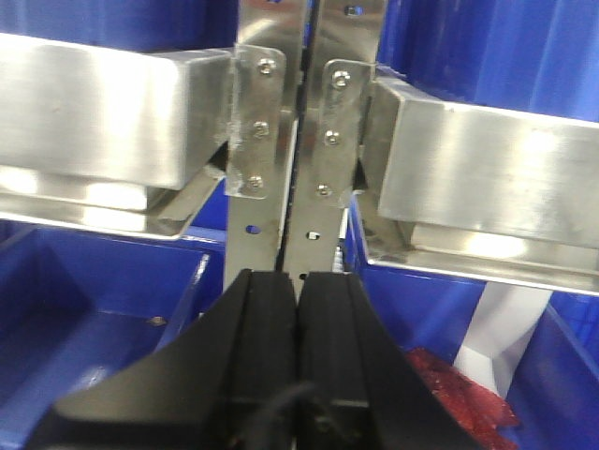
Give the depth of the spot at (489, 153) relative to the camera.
approximately 241 mm

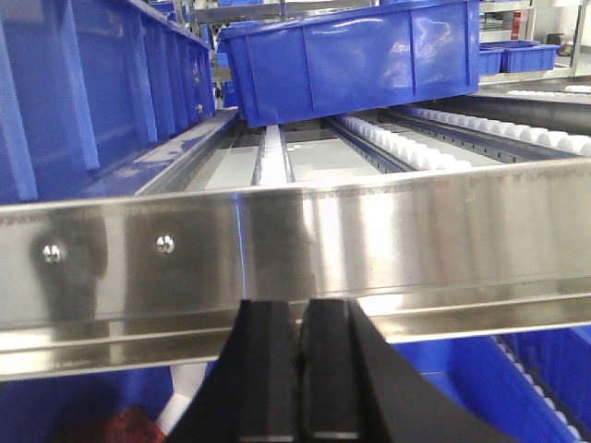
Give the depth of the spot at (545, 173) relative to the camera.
approximately 231 mm

